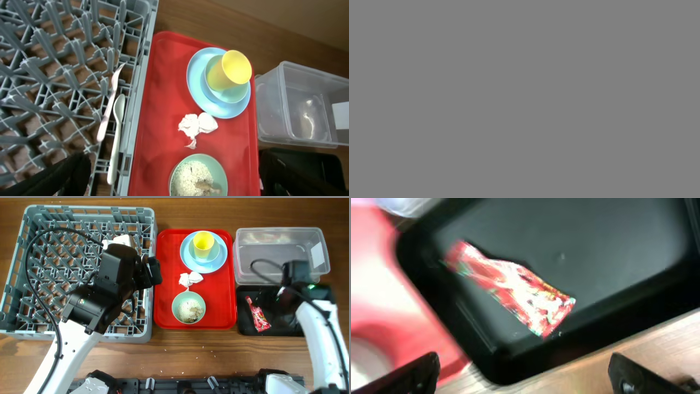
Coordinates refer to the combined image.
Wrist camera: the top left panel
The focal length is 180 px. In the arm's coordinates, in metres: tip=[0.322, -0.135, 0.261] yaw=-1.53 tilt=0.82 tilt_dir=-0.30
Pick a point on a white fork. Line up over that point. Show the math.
White fork: at (109, 103)
Going straight down, the gripper lands at: (132, 156)
Gap right in the image ≈ -0.040 m
Gap up in the image ≈ 0.095 m
Image right, in the arm's axes = (cos(yaw), sin(yaw)) = (cos(-1.53), sin(-1.53)) = (0.041, -0.999)
Image up, in the arm's axes = (-sin(yaw), cos(yaw)) = (0.999, 0.041)
Move = gap right · image right + gap up · image up = -0.040 · (0.041, -0.999) + 0.095 · (0.999, 0.041) = (0.093, 0.044) m
Goal = tip + move = (0.322, -0.135) + (0.093, 0.044) = (0.415, -0.091) m
Distance to move = √(0.093² + 0.044²) = 0.103 m
Lined up before moving (within 0.02 m)? 0.103 ≥ 0.02, so no
